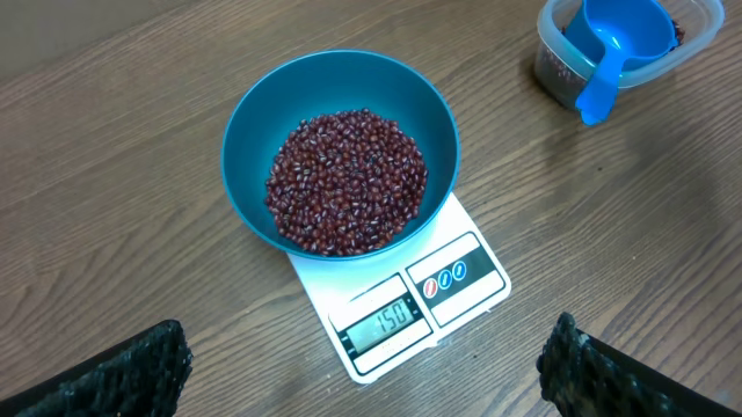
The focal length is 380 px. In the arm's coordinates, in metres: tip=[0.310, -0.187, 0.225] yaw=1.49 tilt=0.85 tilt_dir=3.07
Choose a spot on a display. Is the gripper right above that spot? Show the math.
Display: pixel (390, 319)
Spot straight below the gripper: (372, 359)
Error right in the image ≈ 0.014 m
Error up in the image ≈ 0.030 m
Image right, in the arm's axes = (cos(yaw), sin(yaw)) = (cos(1.49), sin(1.49)) = (0.081, 0.997)
Image up, in the arm's axes = (-sin(yaw), cos(yaw)) = (-0.997, 0.081)
Move = error right × image right + error up × image up = 0.014 × (0.081, 0.997) + 0.030 × (-0.997, 0.081) = (-0.029, 0.016) m
New position = tip + move = (0.310, -0.187) + (-0.029, 0.016) = (0.281, -0.171) m
Distance to move = √((-0.029)² + 0.016²) = 0.033 m
Lined up (within 0.02 m)? 0.033 ≥ 0.02, so no
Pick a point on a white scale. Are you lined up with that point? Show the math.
White scale: pixel (398, 297)
Spot straight below the gripper: (372, 359)
Error right in the image ≈ 0.020 m
Error up in the image ≈ 0.048 m
Image right, in the arm's axes = (cos(yaw), sin(yaw)) = (cos(1.49), sin(1.49)) = (0.081, 0.997)
Image up, in the arm's axes = (-sin(yaw), cos(yaw)) = (-0.997, 0.081)
Move = error right × image right + error up × image up = 0.020 × (0.081, 0.997) + 0.048 × (-0.997, 0.081) = (-0.046, 0.024) m
New position = tip + move = (0.310, -0.187) + (-0.046, 0.024) = (0.264, -0.163) m
Distance to move = √((-0.046)² + 0.024²) = 0.052 m
Lined up (within 0.02 m)? 0.052 ≥ 0.02, so no
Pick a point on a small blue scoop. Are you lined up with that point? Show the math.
Small blue scoop: pixel (630, 23)
Spot straight below the gripper: (372, 359)
Error right in the image ≈ 0.252 m
Error up in the image ≈ 0.310 m
Image right, in the arm's axes = (cos(yaw), sin(yaw)) = (cos(1.49), sin(1.49)) = (0.081, 0.997)
Image up, in the arm's axes = (-sin(yaw), cos(yaw)) = (-0.997, 0.081)
Move = error right × image right + error up × image up = 0.252 × (0.081, 0.997) + 0.310 × (-0.997, 0.081) = (-0.289, 0.276) m
New position = tip + move = (0.310, -0.187) + (-0.289, 0.276) = (0.021, 0.089) m
Distance to move = √((-0.289)² + 0.276²) = 0.400 m
Lined up (within 0.02 m)? 0.400 ≥ 0.02, so no
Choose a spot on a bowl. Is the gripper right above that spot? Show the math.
Bowl: pixel (339, 80)
Spot straight below the gripper: (372, 359)
Error right in the image ≈ -0.030 m
Error up in the image ≈ 0.215 m
Image right, in the arm's axes = (cos(yaw), sin(yaw)) = (cos(1.49), sin(1.49)) = (0.081, 0.997)
Image up, in the arm's axes = (-sin(yaw), cos(yaw)) = (-0.997, 0.081)
Move = error right × image right + error up × image up = -0.030 × (0.081, 0.997) + 0.215 × (-0.997, 0.081) = (-0.217, -0.012) m
New position = tip + move = (0.310, -0.187) + (-0.217, -0.012) = (0.093, -0.199) m
Distance to move = √((-0.217)² + (-0.012)²) = 0.217 m
Lined up (within 0.02 m)? 0.217 ≥ 0.02, so no
